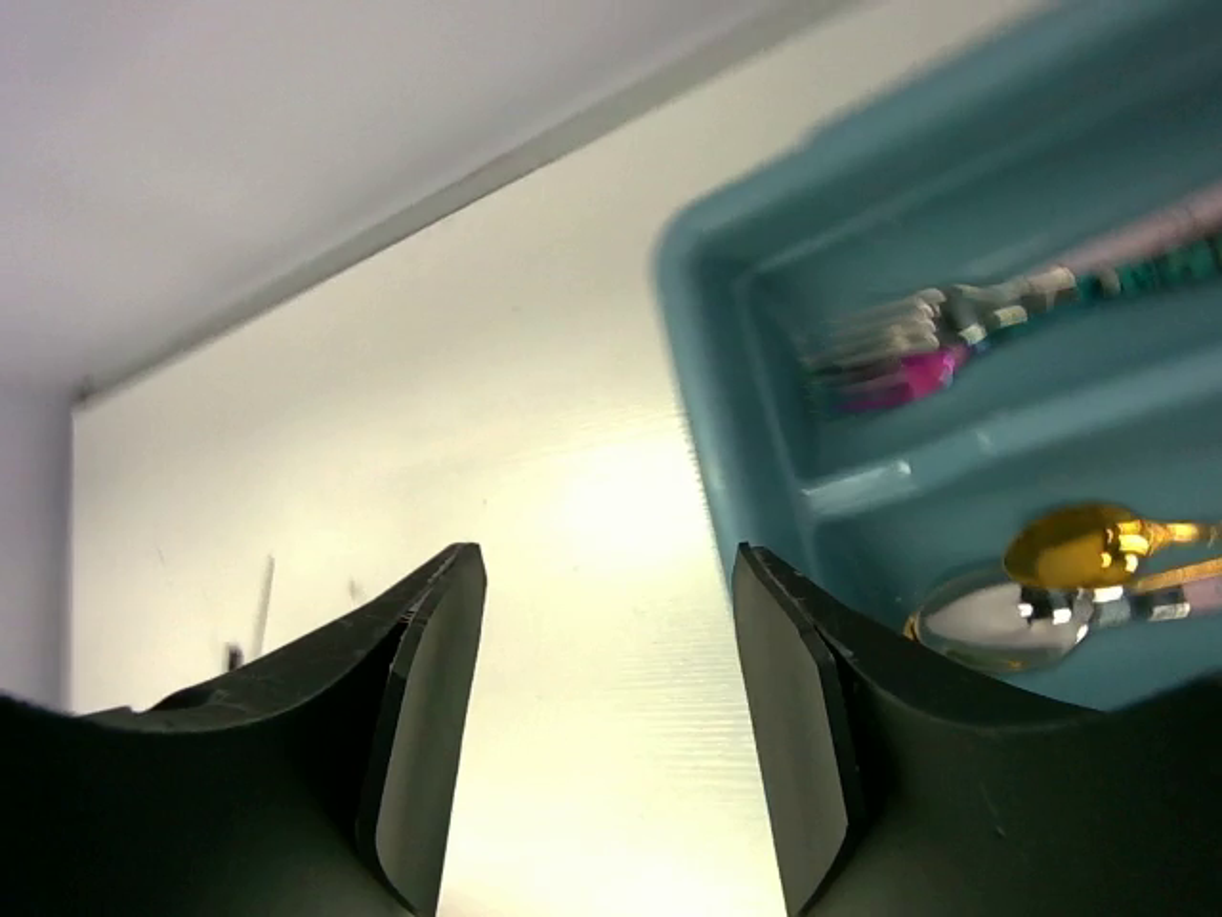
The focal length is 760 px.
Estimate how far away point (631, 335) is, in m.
0.451
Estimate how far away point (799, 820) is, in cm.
9.8
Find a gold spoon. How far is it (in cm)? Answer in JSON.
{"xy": [1089, 545], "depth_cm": 29.8}
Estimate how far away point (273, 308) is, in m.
0.656
